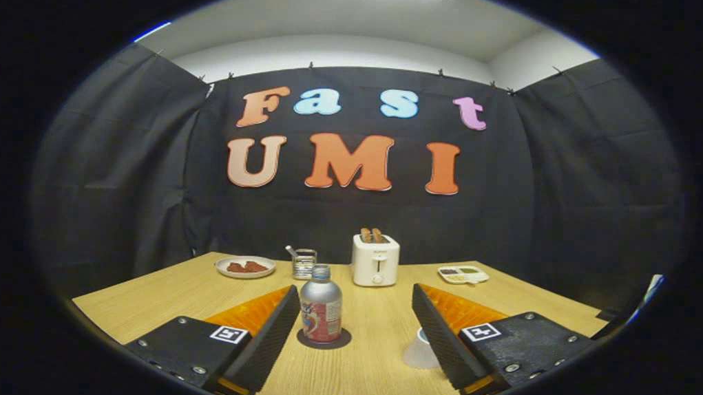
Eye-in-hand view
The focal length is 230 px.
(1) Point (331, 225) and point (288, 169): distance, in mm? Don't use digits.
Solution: Three hundred fifty-three millimetres
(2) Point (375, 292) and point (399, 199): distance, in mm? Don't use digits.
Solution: Four hundred ninety-five millimetres
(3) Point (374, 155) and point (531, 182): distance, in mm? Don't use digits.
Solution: Eight hundred thirty-four millimetres
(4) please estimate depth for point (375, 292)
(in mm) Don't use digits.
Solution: Six hundred two millimetres
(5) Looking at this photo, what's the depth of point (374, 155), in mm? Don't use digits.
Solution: Nine hundred eighty-five millimetres
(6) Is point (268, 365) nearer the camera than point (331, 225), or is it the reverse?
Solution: Point (268, 365)
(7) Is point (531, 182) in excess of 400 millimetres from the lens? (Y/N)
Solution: Y
